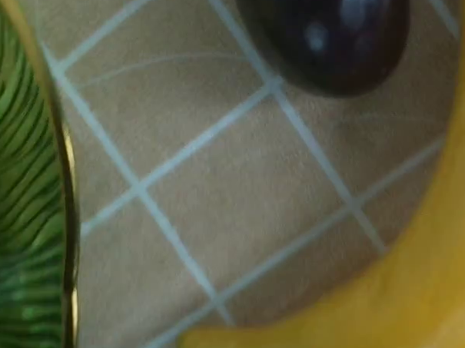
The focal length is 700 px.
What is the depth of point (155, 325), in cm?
21.5
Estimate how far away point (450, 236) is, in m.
0.17
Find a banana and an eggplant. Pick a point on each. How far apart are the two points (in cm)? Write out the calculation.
Banana: at (407, 319), depth ≈ 17.3 cm
Eggplant: at (326, 21), depth ≈ 16.7 cm
Offset across the image ≈ 7.5 cm
Depth offset = 17.3 - 16.7 = 0.6 cm
Total distance = sqrt(offset across the image^2 + depth offset^2) = sqrt(7.5^2 + 0.6^2) = 7.5 cm
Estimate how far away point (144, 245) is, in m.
0.21
